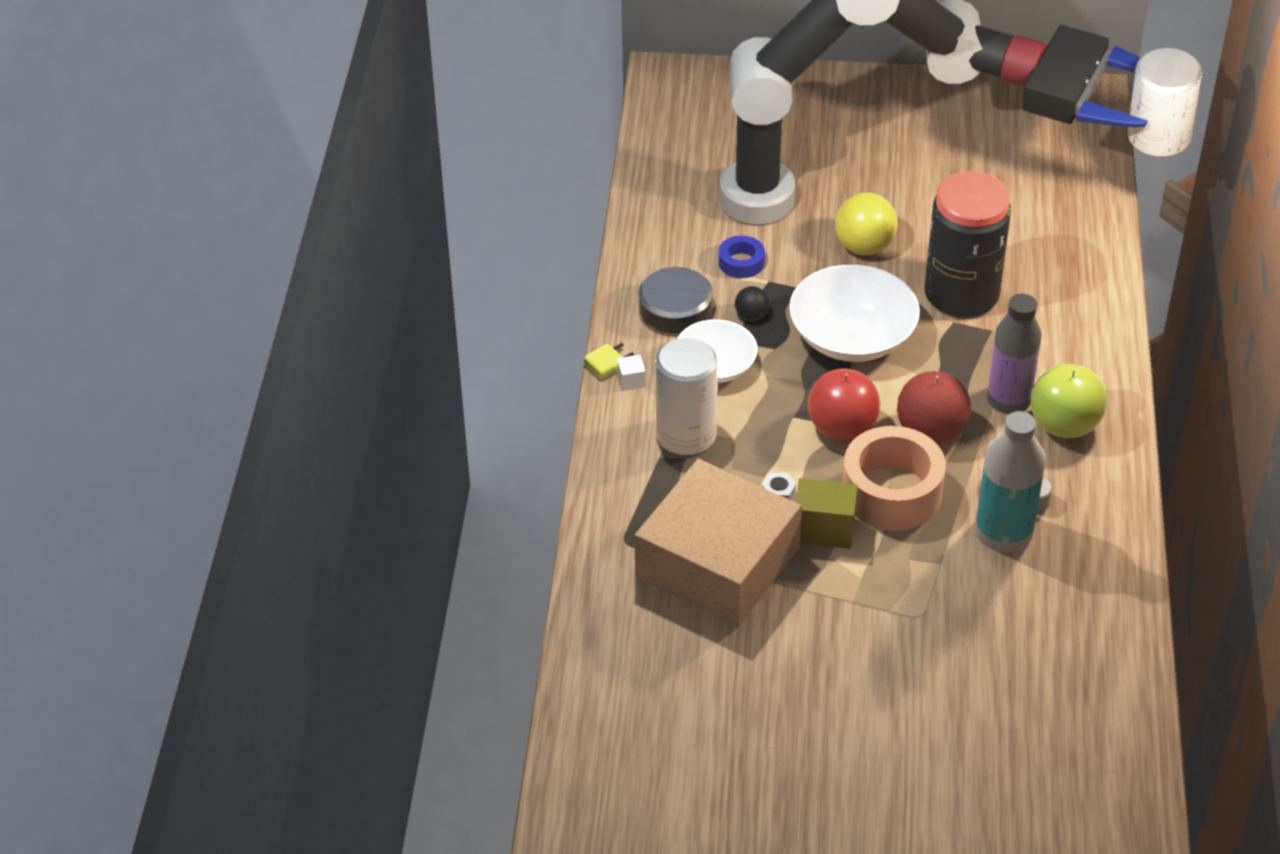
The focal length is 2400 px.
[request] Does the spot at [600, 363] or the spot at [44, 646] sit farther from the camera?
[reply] The spot at [44, 646]
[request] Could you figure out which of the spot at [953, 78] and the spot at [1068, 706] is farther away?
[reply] The spot at [953, 78]
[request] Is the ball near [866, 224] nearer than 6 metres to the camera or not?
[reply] Yes
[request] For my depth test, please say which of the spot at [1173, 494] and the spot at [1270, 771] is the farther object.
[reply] The spot at [1173, 494]
